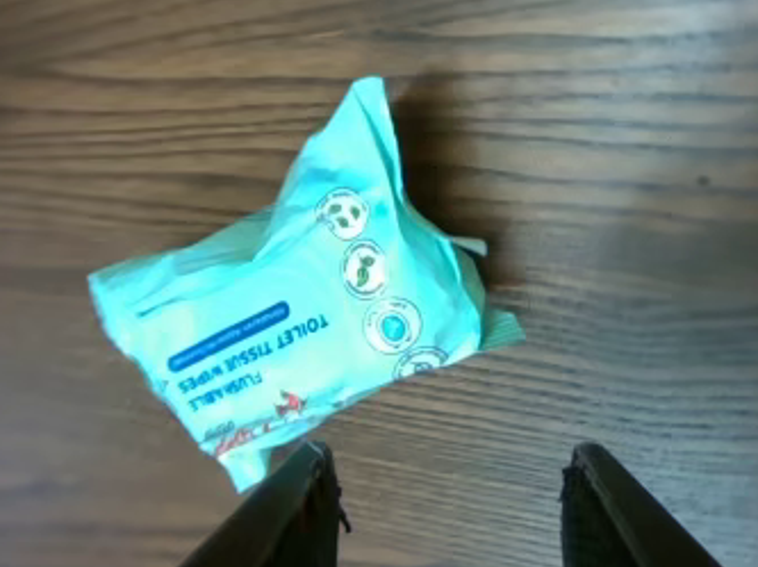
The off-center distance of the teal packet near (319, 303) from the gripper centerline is three centimetres to the left.
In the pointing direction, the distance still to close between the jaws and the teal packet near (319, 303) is nine centimetres.
